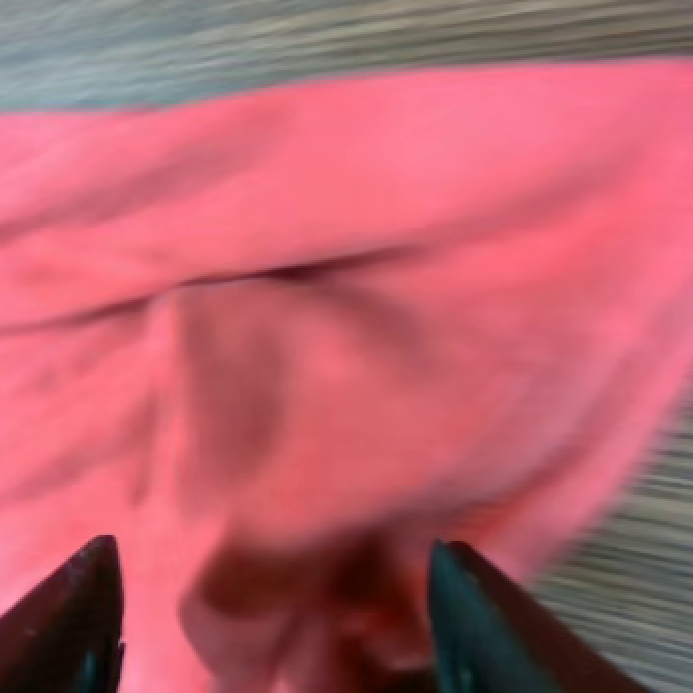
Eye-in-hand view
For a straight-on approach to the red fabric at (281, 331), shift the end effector 0.2 cm left and 2.0 cm up.
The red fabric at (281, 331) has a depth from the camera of 12.3 cm.
